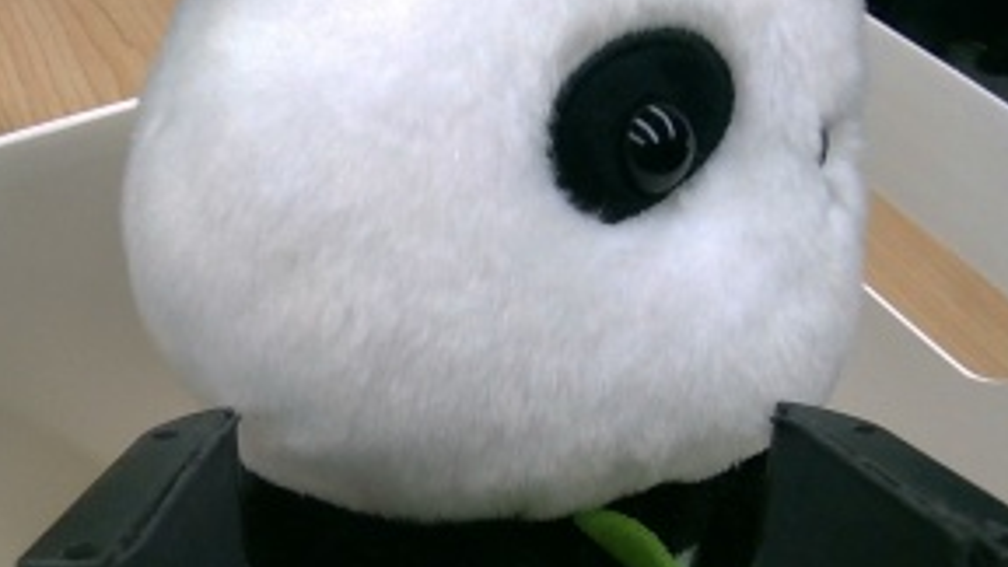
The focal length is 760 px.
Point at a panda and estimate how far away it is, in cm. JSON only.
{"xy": [495, 194], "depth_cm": 8.6}
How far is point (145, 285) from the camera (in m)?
0.10
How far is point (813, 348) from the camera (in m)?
0.10
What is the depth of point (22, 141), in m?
0.14
